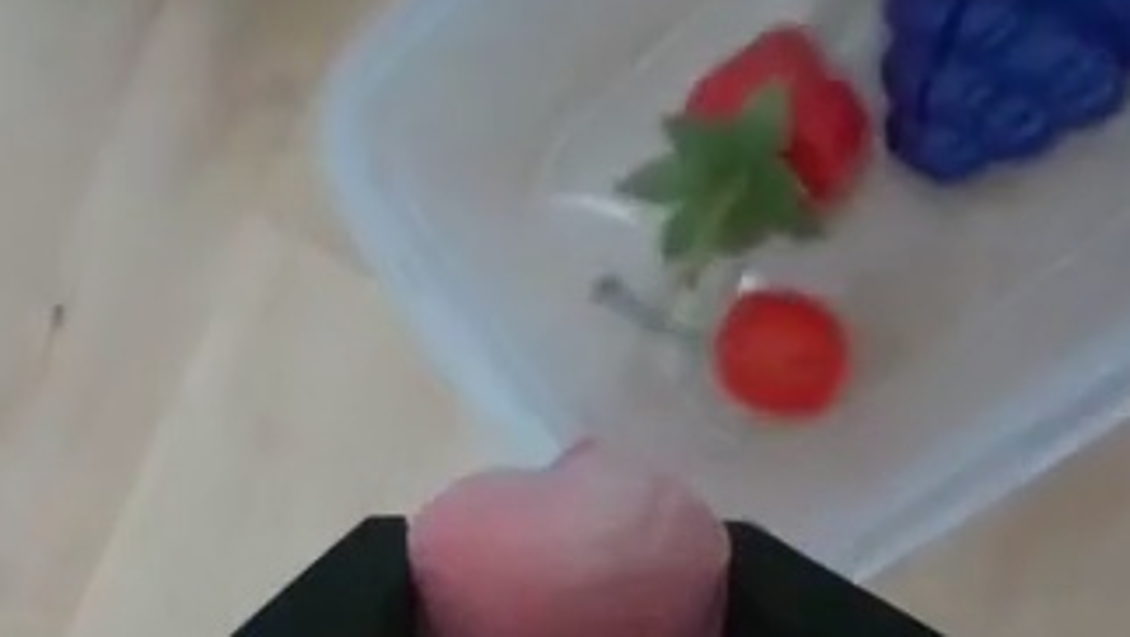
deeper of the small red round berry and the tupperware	The tupperware
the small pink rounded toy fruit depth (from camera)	9 centimetres
